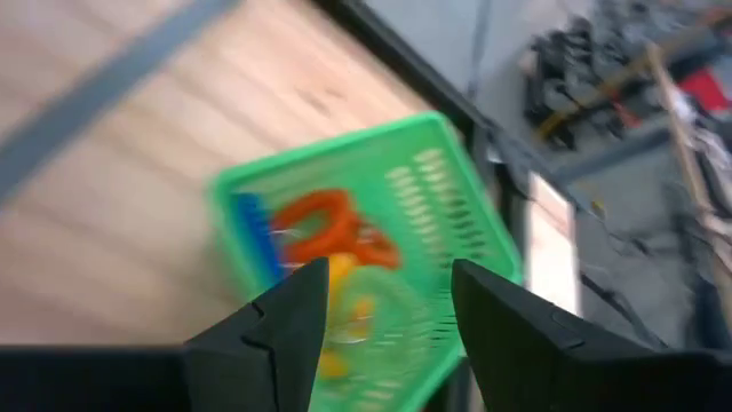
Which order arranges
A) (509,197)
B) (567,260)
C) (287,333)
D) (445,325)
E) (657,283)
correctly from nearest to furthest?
1. (287,333)
2. (445,325)
3. (509,197)
4. (567,260)
5. (657,283)

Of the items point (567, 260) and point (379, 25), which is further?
point (567, 260)

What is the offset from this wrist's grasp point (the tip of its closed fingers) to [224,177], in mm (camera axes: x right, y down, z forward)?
(-58, -29, 20)

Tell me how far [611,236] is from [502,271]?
2462mm

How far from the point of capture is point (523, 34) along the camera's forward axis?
305.7 centimetres

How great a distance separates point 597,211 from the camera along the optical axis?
2528mm

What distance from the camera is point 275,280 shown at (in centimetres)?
13.0

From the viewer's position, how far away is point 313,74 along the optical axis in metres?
0.26

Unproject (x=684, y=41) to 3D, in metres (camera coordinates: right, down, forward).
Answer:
(1.494, -0.771, 1.702)

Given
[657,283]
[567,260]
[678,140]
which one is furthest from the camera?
[657,283]

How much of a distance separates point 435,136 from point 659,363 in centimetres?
19.3

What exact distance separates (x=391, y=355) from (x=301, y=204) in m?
0.08

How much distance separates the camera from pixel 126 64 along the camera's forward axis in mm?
180

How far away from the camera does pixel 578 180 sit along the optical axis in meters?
2.48

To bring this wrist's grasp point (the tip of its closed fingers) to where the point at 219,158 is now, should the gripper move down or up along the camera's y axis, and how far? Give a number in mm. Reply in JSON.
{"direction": "up", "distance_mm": 45}

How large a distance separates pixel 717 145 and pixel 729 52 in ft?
1.36

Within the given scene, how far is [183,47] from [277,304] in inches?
7.29

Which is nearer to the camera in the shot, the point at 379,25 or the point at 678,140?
the point at 379,25

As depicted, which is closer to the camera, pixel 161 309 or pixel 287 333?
pixel 287 333

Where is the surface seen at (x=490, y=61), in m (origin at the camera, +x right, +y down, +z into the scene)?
(0.862, -0.987, 2.472)

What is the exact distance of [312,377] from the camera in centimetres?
8.7

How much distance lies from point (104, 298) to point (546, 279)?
1.082 ft

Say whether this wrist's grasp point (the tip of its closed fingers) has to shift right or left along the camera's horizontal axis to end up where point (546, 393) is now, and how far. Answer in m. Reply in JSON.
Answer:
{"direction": "right", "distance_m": 0.021}

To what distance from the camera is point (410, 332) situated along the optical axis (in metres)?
0.18

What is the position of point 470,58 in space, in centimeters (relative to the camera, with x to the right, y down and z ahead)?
(68.3, -93.5, 230.9)

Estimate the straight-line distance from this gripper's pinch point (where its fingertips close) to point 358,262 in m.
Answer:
0.07

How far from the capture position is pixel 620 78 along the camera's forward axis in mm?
2085
